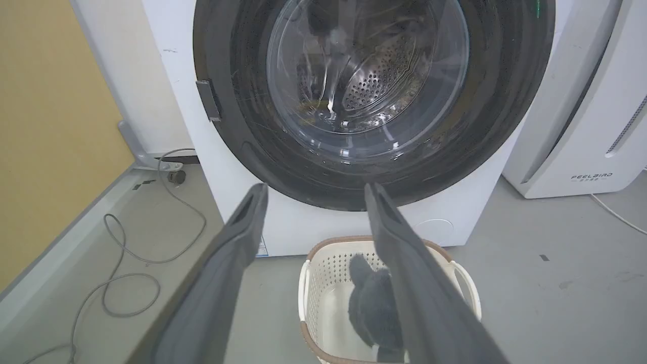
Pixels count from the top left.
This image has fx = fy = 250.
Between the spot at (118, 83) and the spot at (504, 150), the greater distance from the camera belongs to the spot at (118, 83).
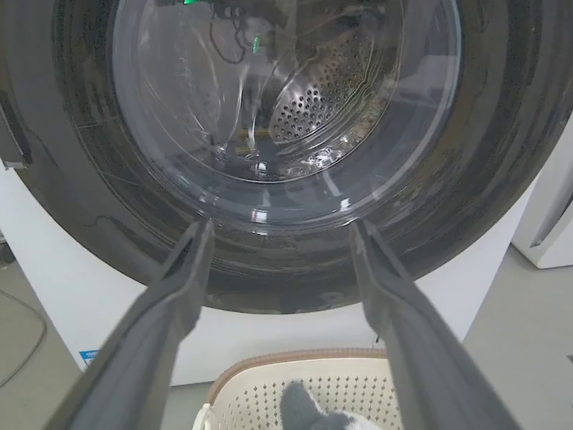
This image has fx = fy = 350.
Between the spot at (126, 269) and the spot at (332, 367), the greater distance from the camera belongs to the spot at (332, 367).
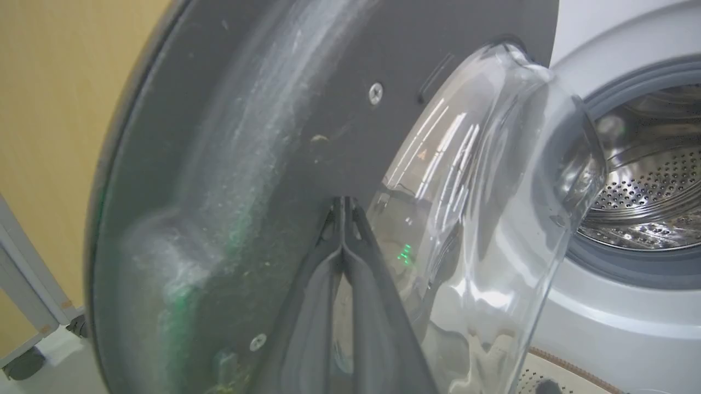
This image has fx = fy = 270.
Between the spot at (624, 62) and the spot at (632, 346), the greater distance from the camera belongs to the spot at (632, 346).
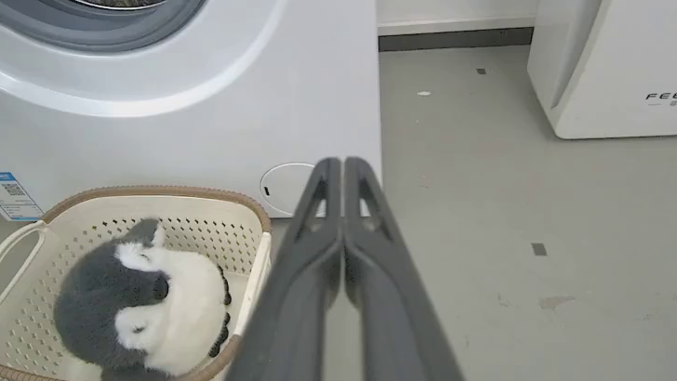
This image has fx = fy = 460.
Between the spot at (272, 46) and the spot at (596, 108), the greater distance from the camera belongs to the spot at (596, 108).
